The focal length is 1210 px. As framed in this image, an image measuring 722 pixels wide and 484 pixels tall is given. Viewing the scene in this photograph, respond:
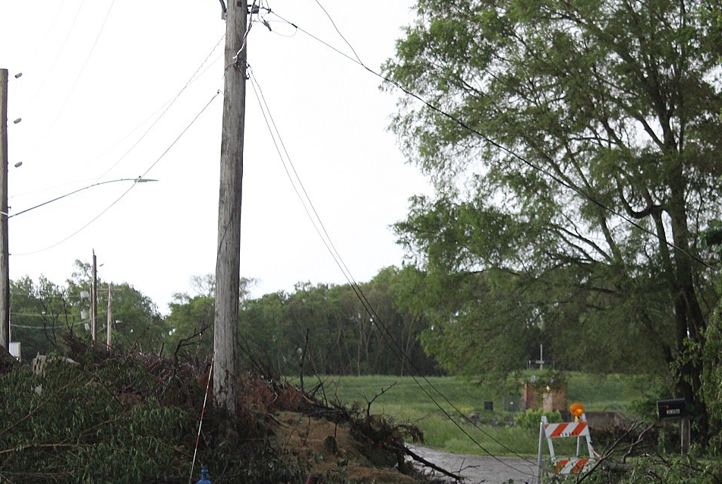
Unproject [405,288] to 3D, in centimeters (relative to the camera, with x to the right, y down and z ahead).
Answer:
(127, 131, 3432)

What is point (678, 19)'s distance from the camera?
104 feet

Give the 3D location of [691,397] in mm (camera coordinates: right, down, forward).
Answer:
(8464, 3963, 30508)

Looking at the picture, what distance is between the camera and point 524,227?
104ft

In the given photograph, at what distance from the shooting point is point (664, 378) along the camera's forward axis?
32.6 m

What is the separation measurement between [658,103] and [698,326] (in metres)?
5.91

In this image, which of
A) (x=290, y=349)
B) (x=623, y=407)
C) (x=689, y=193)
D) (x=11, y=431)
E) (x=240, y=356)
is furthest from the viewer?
(x=290, y=349)

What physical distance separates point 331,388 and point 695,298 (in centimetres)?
1248

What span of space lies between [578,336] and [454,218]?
15.3 feet

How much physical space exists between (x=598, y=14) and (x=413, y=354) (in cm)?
4852

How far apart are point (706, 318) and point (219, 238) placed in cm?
1722

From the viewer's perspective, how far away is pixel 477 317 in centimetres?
3314

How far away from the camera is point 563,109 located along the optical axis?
1261 inches

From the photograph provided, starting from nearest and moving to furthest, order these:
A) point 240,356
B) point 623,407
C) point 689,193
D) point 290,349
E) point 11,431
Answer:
point 11,431
point 240,356
point 689,193
point 623,407
point 290,349

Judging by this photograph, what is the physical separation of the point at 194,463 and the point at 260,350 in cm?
648

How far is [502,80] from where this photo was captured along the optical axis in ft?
107

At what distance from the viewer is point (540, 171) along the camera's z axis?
31.3 metres

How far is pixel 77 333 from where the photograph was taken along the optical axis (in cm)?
2426

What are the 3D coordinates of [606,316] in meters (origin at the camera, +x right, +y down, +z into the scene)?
(6.53, 1.98, 31.97)

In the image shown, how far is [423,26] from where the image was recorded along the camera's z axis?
3407 centimetres

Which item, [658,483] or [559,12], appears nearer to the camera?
[658,483]

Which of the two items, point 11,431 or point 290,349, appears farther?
point 290,349
